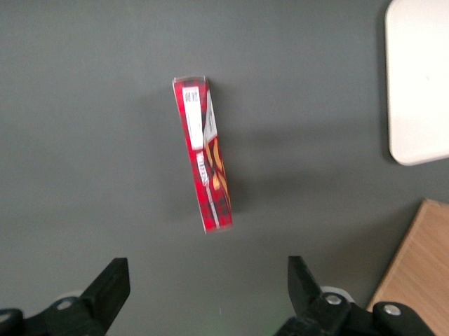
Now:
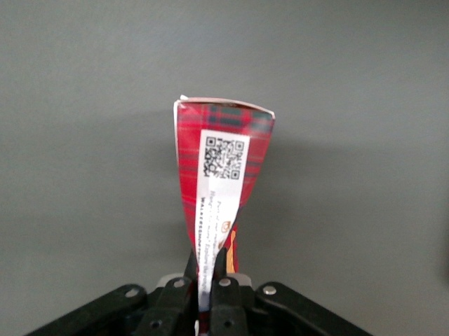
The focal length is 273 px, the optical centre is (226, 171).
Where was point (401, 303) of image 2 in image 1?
[353, 174]
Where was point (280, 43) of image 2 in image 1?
[249, 24]
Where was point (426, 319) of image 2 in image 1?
[372, 182]
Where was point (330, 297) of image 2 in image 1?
[307, 174]
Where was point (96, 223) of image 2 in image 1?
[164, 144]
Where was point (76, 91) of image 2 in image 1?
[145, 71]
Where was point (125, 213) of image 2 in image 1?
[179, 136]
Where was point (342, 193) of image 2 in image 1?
[301, 107]
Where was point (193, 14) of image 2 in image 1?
[200, 18]
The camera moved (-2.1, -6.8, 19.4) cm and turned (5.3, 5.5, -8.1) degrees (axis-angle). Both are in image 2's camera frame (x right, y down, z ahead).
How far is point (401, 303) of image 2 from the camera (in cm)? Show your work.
Same point in image 1: (353, 174)
Lens distortion: small
Without the rotation = (353, 174) rotated by (-5.3, -5.5, 8.1) degrees = (320, 214)
Disparity in y = 214 - 303 = -89 px
Pixels from centre = 214 - 171 = 43 px
Depth = (focal length · move down - pixels from centre · move ahead) / disparity = (273 · (-6.8) - 43 · 19.4) / (-89) = (-1856.4 - 834.2) / (-89) = -2690.6 / (-89) = 30.2 cm
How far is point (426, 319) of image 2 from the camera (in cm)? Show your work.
Same point in image 1: (372, 182)
Lens distortion: small
Without the rotation = (372, 182) rotated by (-5.3, -5.5, 8.1) degrees = (337, 224)
Disparity in y = 224 - 319 = -95 px
Pixels from centre = 224 - 171 = 53 px
Depth = (focal length · move down - pixels from centre · move ahead) / disparity = (273 · (-6.8) - 53 · 19.4) / (-95) = (-1856.4 - 1028.2) / (-95) = -2884.6 / (-95) = 30.4 cm
